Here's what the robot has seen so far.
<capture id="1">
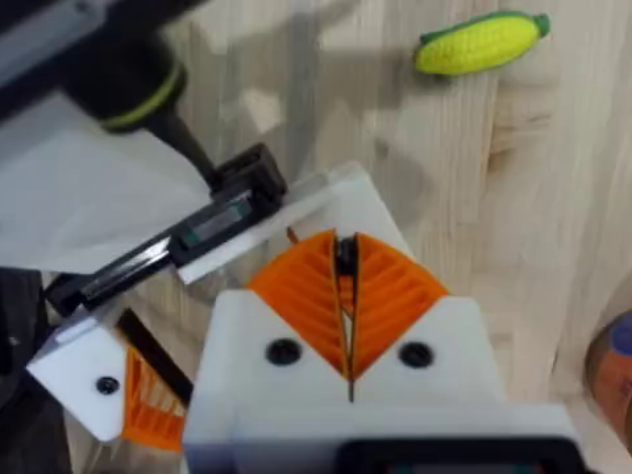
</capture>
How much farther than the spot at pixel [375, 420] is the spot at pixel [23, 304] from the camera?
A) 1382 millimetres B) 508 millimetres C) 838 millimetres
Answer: A)
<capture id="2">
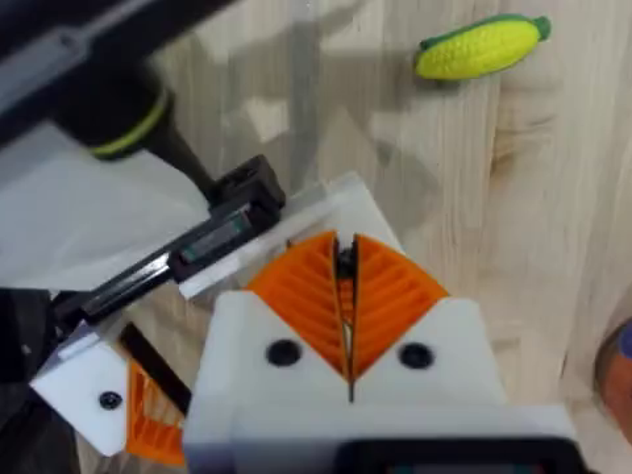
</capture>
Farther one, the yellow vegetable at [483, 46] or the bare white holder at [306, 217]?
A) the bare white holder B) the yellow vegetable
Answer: B)
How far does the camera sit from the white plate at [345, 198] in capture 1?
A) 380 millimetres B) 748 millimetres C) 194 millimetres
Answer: C)
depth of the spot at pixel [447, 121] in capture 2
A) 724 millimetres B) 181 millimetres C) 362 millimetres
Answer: C)
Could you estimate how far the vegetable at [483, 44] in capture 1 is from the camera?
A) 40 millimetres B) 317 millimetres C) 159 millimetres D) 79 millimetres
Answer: B)
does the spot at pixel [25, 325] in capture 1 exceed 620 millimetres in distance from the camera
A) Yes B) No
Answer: A)
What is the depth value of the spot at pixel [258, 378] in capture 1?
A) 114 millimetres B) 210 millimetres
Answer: A)
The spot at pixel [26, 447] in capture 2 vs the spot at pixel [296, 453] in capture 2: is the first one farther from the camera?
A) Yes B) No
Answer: A)
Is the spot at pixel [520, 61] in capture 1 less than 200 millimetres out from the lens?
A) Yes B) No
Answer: B)
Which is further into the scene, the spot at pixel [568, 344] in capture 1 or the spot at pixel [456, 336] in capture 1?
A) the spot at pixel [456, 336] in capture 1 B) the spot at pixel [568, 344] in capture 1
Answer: B)
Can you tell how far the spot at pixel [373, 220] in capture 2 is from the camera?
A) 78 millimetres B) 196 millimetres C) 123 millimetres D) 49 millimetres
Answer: B)
